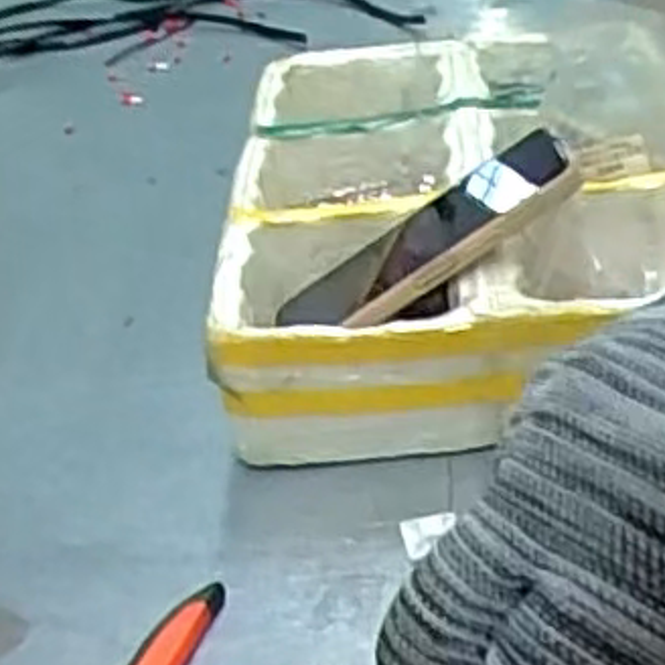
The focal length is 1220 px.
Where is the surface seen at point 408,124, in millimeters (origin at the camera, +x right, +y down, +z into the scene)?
(43, -118, 698)

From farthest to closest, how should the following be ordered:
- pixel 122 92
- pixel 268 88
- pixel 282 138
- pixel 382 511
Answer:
pixel 122 92 > pixel 268 88 > pixel 282 138 > pixel 382 511

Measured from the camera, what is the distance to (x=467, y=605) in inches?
7.35

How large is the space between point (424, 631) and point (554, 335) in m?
0.329

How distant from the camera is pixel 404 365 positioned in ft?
1.711

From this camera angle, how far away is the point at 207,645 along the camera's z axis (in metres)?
0.473

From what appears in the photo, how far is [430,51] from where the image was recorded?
2.570 ft

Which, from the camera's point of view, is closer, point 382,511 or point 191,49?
point 382,511

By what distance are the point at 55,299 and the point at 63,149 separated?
0.228 m

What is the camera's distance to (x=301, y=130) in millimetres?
705

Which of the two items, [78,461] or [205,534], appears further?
[78,461]

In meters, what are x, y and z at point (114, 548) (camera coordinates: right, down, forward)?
(-0.095, 0.094, 0.533)

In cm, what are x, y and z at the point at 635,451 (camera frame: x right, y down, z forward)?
(4.4, 1.7, 17.5)

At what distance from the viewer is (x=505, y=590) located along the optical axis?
185mm

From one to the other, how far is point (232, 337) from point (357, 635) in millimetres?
139

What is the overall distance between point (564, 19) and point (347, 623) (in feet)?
2.398

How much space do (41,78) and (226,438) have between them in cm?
60.7

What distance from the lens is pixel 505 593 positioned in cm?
18.5

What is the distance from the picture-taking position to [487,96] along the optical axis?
2.391 feet

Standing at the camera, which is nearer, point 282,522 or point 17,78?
point 282,522

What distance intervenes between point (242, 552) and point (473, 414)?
118 mm

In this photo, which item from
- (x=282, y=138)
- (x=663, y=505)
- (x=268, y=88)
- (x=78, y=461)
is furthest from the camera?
(x=268, y=88)

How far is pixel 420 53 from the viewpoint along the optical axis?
0.786 m
